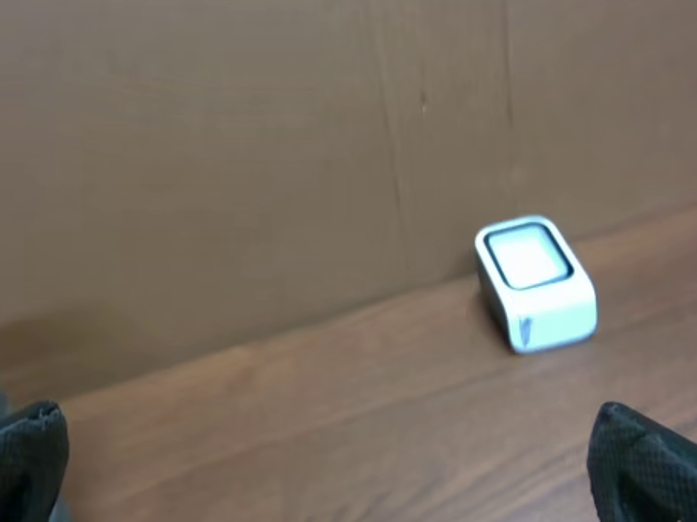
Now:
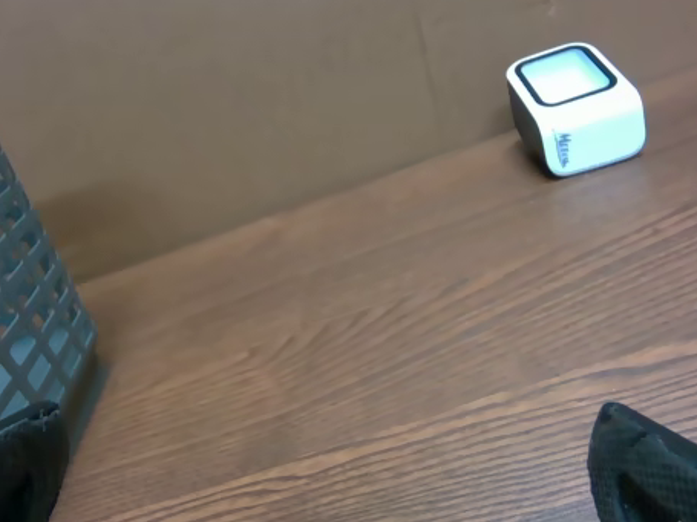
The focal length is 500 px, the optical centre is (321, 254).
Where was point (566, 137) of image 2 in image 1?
[528, 320]
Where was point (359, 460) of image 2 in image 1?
out of view
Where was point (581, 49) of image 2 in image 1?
[541, 227]
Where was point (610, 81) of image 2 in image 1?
[567, 270]
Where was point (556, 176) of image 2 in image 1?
[518, 353]
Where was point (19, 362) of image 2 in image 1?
out of view
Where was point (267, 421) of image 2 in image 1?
out of view
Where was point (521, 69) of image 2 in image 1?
[489, 240]
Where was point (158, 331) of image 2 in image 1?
[131, 498]
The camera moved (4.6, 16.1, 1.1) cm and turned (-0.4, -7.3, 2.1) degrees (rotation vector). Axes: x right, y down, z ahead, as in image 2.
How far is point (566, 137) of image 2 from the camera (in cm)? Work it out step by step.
Match in image 1: (528, 320)
Lens distortion: small
With the camera's turn undone = (528, 320) rotated by (0.4, 7.3, -2.1) degrees = (609, 311)
Parallax in y = 311 − 137 = 174 px
Pixels from centre = 311 − 254 = 57 px
Depth = (focal length × move down − pixels from centre × move ahead) / parallax = (500 × 16.1 − 57 × 1.1) / 174 = (8050 − 62.7) / 174 = 7987.3 / 174 = 45.9 cm
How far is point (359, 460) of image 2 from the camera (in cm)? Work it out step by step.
Match in image 1: out of view, so can't triangulate
Depth ≈ 28.6 cm
